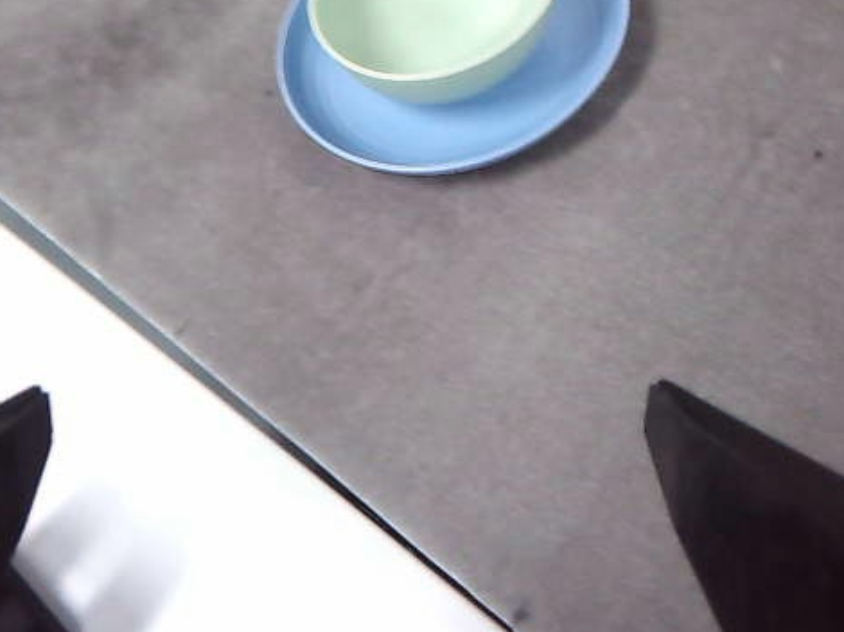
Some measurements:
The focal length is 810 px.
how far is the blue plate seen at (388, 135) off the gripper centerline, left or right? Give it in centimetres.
For the blue plate seen at (388, 135): 2.3 cm right.
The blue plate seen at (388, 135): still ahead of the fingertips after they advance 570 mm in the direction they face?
no
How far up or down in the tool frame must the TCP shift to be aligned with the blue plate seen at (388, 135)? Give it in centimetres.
The gripper's vertical error to the blue plate seen at (388, 135), expressed in its own frame, is 5.1 cm down.
